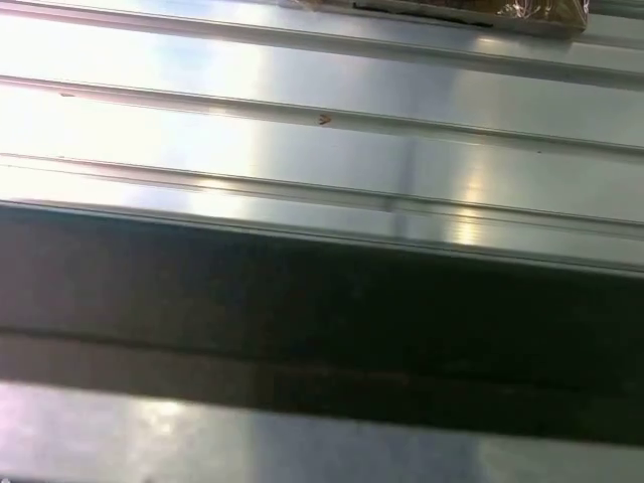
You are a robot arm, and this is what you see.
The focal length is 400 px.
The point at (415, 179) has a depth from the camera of 198 millimeters.
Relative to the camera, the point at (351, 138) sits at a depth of 202 millimeters.
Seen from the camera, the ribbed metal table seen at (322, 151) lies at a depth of 200 millimeters.
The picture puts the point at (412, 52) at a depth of 209 millimeters.
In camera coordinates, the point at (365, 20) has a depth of 208 millimeters.
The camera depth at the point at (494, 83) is 208 millimeters.
